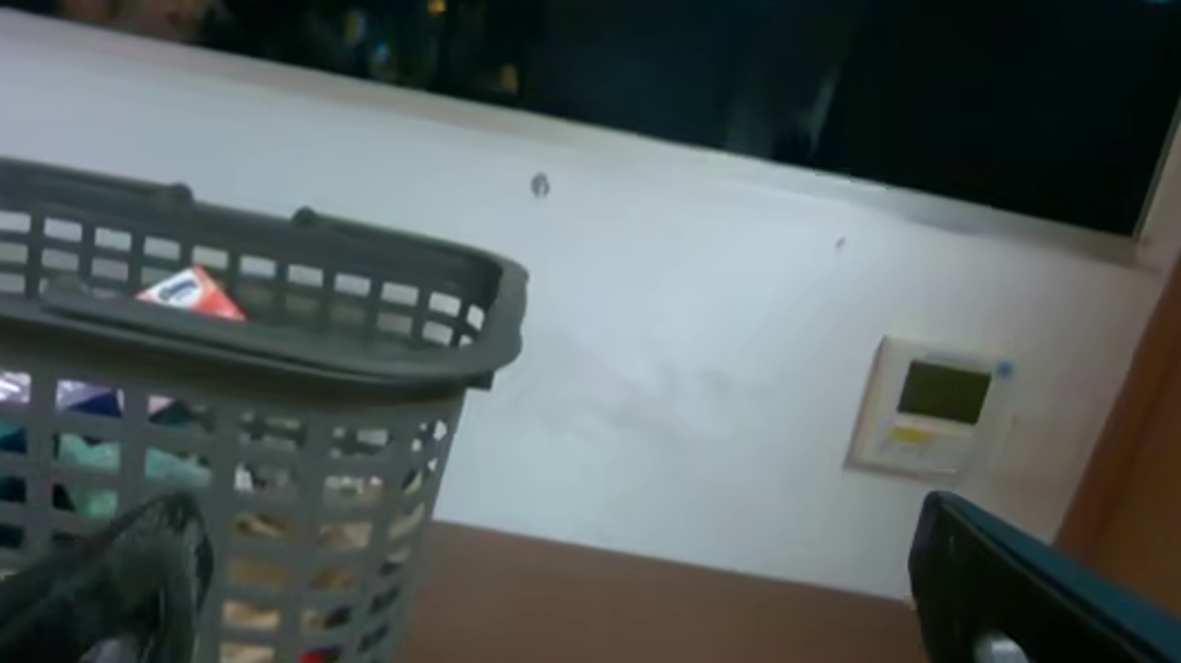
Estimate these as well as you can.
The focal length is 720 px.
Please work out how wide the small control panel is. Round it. 0.13 meters
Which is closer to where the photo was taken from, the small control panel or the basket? the basket
